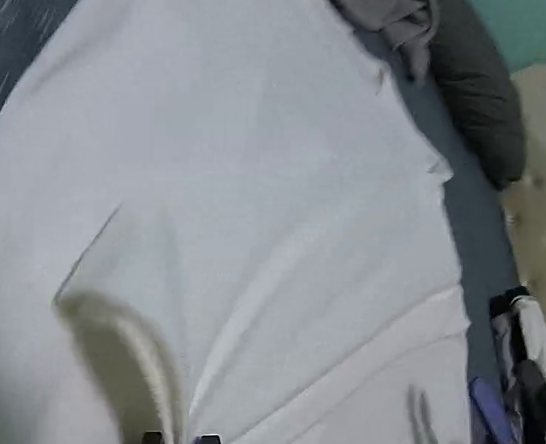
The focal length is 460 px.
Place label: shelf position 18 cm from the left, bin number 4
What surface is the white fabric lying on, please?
A dark blue-grey, bed-like surface

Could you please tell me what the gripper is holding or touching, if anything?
The gripper appears to be at the edge of the white fabric, by a raised fold, though it's hard to tell whether it is gripping it.

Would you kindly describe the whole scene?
A large piece of white fabric, which looks like a garment, fills most of the view, with a raised fold at the lower left. Along the right side there are a dark grey pillow-like item, a grey cloth, a cream tufted surface and some dark, white and blue items. The image is somewhat blurry.

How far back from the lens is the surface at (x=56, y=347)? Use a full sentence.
The distance between the lens and the surface at (x=56, y=347) is 0.100 meters.

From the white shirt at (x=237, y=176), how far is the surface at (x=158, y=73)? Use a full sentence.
Measured point to point, the white shirt at (x=237, y=176) and the surface at (x=158, y=73) are 0.053 meters apart.

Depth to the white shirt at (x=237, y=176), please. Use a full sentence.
The white shirt at (x=237, y=176) has a depth from the camera of 0.187 meters.

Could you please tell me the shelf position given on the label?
18 cm from the left

